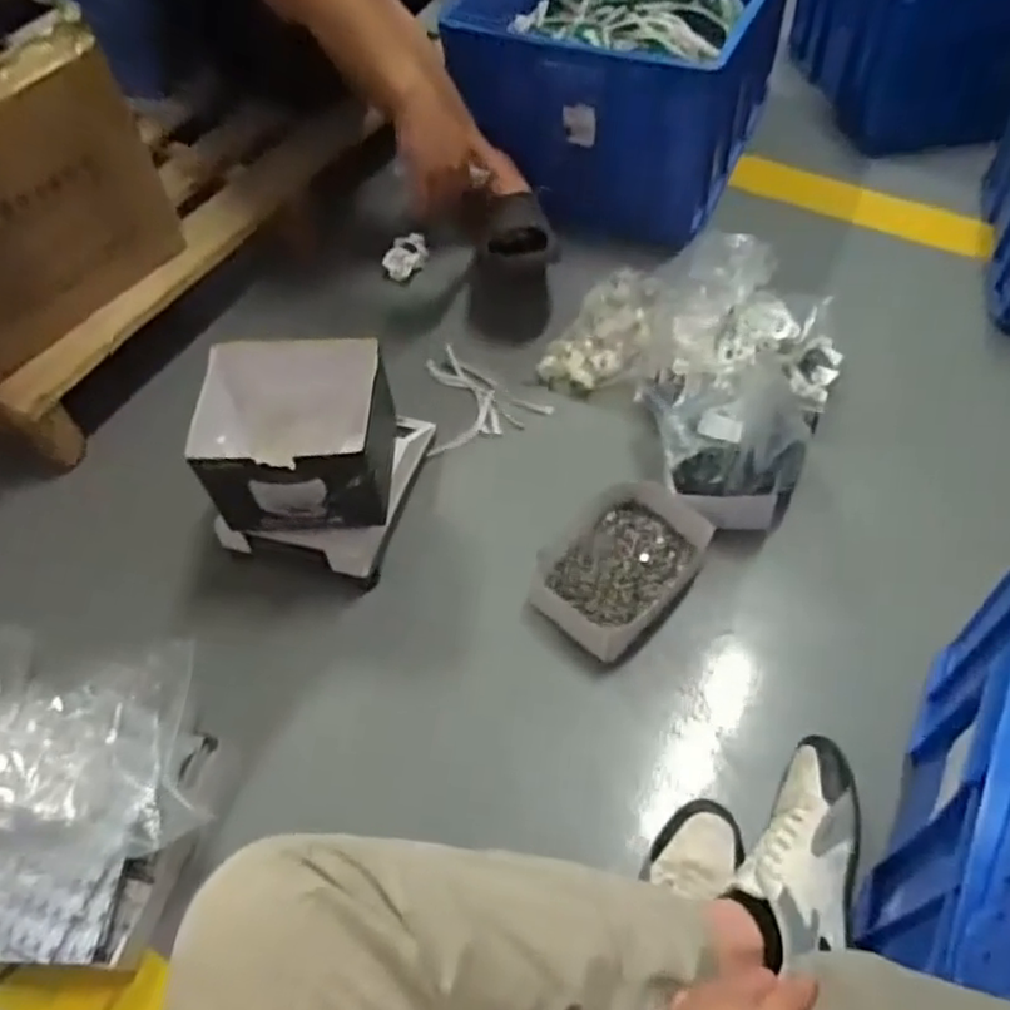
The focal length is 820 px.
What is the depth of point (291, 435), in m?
0.795
